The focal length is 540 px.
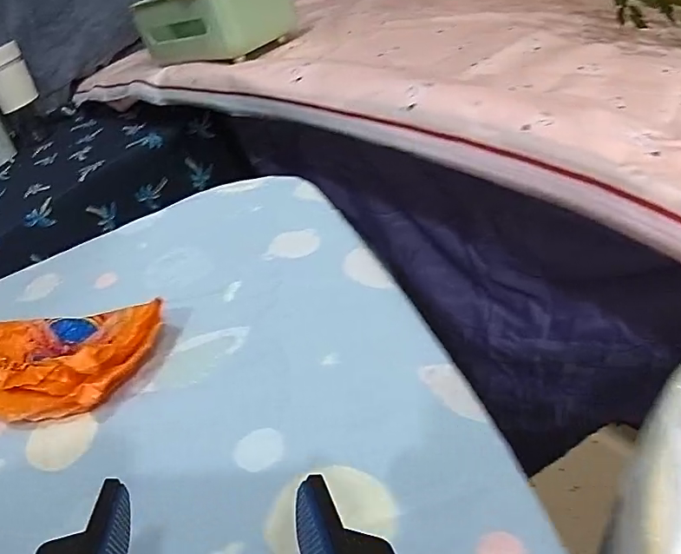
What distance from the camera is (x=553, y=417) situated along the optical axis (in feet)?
2.267

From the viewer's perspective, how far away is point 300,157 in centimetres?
77.8

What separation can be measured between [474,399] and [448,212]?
42.9 cm

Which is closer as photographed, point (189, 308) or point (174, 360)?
point (174, 360)

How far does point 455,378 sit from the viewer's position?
258 millimetres

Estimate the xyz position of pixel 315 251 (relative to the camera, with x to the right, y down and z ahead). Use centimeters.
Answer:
(-1.6, -1.7, 35.7)

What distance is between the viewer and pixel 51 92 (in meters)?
0.884

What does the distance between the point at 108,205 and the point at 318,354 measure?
52.2cm

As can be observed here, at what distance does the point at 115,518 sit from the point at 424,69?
0.508m

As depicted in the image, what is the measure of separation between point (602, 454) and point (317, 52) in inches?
21.33

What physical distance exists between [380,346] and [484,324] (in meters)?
0.472

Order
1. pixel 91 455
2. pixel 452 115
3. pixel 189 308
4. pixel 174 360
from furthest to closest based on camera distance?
pixel 452 115 → pixel 189 308 → pixel 174 360 → pixel 91 455

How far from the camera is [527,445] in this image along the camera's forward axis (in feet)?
2.455

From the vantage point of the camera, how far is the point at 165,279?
1.187 feet

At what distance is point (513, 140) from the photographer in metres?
0.363

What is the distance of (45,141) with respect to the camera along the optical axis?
0.871 metres

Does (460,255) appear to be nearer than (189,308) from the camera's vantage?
No

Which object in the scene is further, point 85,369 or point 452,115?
point 452,115

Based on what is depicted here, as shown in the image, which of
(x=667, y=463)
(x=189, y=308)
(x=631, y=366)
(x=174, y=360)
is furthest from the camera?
(x=631, y=366)

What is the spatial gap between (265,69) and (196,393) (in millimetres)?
411

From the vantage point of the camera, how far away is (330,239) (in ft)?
1.206

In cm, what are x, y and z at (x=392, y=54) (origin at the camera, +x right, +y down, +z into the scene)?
(6.9, -25.2, 57.7)

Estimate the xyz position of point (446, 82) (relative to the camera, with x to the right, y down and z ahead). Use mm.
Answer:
(97, -167, 439)
